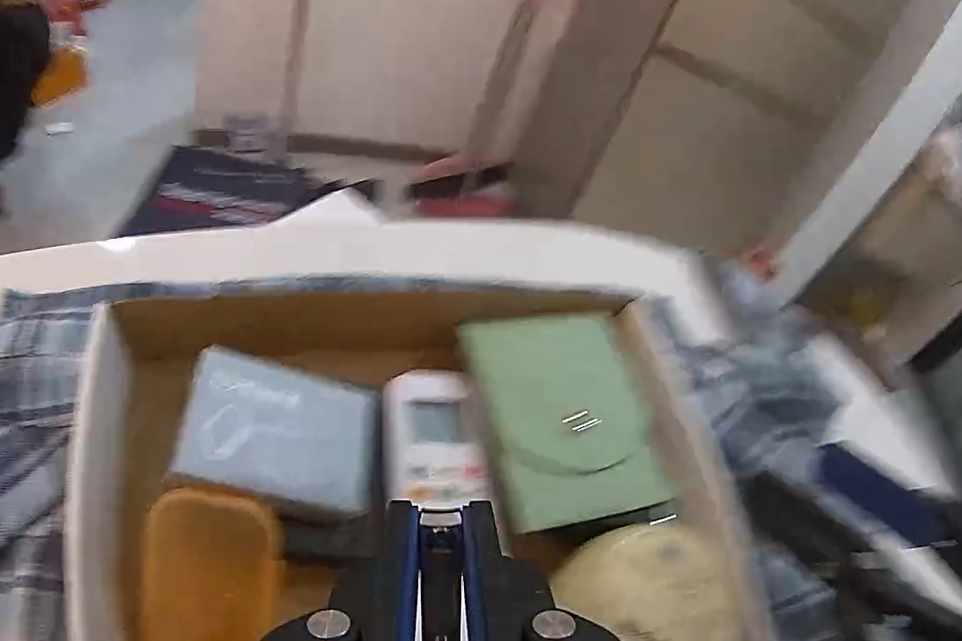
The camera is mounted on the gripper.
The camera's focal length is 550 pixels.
**To tow the grey box at pixel <271, 431> toward the nearer side edge of the picture, do you pull it right?**
No

**Which side edge, right or left, could the grey box at pixel <271, 431> reach only after the longer sideways trip?**
Right

